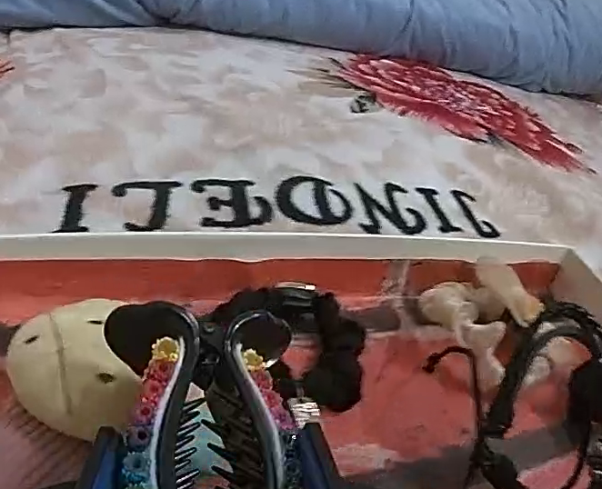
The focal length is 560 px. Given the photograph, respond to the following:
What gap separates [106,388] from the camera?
137 millimetres

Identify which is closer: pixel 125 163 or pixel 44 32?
pixel 125 163

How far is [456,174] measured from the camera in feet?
1.362

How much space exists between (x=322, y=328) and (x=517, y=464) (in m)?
0.098

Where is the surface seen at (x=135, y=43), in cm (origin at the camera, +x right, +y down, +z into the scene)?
(-15.6, -20.3, 51.6)

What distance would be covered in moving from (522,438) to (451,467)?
0.044 metres

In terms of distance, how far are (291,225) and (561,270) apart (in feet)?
0.533

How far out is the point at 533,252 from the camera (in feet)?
0.967

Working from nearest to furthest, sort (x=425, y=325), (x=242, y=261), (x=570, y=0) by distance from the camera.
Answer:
(x=242, y=261) → (x=425, y=325) → (x=570, y=0)

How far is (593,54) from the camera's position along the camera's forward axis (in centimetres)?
73.6

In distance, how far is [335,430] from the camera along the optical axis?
19.4 centimetres

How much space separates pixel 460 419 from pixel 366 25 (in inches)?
20.79

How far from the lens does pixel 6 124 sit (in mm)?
333

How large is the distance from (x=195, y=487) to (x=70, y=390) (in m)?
0.052

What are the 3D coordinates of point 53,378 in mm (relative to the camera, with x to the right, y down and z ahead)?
(-66, 35, 137)

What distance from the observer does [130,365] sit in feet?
0.446

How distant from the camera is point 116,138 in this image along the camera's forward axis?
340 mm

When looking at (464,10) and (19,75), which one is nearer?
(19,75)

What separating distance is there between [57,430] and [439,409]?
0.483ft

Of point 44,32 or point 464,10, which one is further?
point 464,10

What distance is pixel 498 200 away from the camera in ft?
1.314

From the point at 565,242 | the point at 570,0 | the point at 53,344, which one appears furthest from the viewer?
the point at 570,0

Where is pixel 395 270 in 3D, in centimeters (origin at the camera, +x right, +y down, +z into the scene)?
(4.5, 1.2, 26.3)
